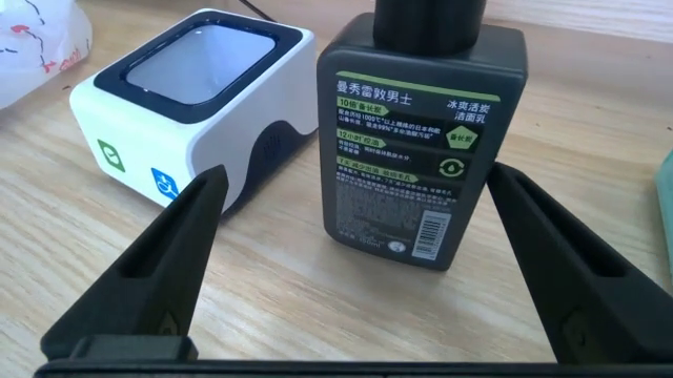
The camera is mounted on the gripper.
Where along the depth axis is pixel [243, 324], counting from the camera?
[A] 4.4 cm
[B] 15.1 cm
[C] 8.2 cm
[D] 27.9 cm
B
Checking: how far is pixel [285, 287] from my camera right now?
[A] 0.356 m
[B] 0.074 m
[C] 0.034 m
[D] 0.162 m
D
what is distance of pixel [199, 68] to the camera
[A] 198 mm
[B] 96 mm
A
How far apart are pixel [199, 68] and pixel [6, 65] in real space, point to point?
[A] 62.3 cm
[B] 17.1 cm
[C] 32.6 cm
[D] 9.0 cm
B
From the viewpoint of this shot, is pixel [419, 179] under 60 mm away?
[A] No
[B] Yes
A
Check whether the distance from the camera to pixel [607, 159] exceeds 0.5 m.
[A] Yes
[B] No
B
